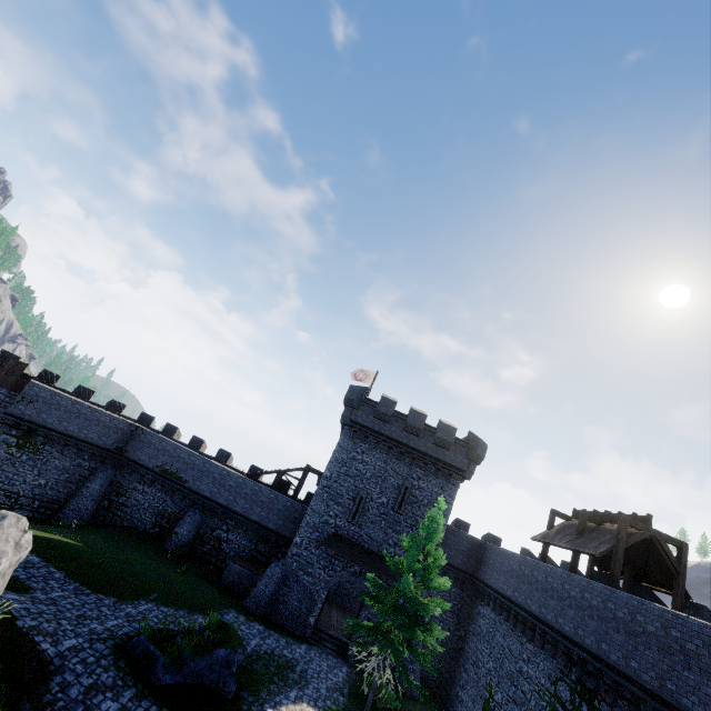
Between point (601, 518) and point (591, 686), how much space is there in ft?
27.6

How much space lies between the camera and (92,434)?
28.8 m

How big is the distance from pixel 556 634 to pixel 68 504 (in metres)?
33.4

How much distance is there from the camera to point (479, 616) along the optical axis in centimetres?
2511

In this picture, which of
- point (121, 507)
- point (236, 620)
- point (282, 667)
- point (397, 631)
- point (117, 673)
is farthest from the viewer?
point (121, 507)

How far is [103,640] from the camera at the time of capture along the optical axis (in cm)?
1367

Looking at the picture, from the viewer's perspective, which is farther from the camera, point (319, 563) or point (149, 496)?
point (149, 496)

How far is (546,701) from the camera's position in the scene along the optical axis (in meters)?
16.3

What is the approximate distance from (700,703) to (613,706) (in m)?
4.06

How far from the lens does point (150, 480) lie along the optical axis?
29844 mm

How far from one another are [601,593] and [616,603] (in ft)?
2.93

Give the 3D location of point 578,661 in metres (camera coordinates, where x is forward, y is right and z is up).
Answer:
(15.22, 9.54, -13.10)

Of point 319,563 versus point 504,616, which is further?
point 319,563

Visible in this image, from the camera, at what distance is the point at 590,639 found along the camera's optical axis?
1481 cm

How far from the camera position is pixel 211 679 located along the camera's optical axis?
1377 centimetres

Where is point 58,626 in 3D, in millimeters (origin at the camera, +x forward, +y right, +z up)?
(12969, -10841, -9868)

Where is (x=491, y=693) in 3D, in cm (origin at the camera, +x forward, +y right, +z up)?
(2031, 778, -1933)

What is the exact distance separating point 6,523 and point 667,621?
19.1 m

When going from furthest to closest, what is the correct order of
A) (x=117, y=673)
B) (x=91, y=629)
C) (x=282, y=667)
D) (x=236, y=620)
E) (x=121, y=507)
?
(x=121, y=507), (x=236, y=620), (x=282, y=667), (x=91, y=629), (x=117, y=673)

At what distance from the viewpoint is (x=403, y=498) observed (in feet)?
87.6

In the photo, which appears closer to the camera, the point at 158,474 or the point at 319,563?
the point at 319,563

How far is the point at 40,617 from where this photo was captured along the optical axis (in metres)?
12.8

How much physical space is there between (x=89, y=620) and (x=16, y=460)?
18595 millimetres
